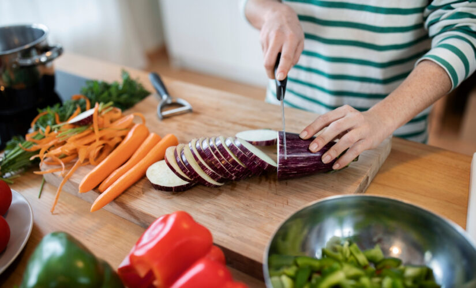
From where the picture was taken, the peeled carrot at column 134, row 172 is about 35 inches away.
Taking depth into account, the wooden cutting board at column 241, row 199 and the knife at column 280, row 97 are 7 inches apart.
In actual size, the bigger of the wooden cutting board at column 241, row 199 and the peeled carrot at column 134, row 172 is the wooden cutting board.
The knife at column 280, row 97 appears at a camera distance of 35 inches.
